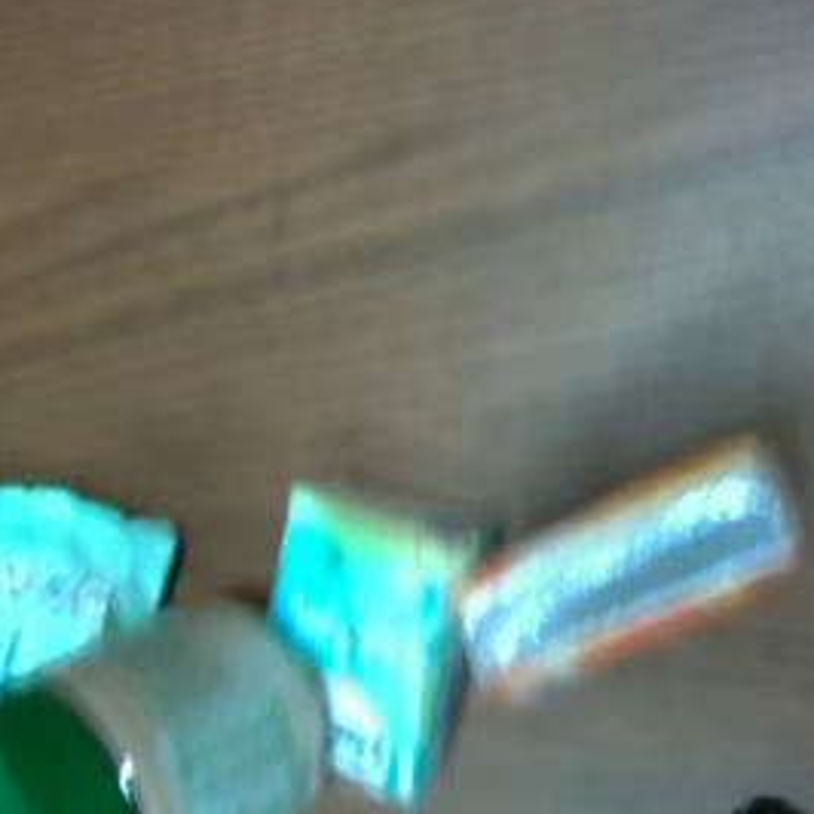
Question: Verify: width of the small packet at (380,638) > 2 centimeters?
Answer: Yes

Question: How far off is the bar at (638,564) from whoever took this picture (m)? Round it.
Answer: ~0.21 meters

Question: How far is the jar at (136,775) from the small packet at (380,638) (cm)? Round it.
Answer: ~7 centimeters

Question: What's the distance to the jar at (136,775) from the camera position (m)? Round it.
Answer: ~0.22 meters

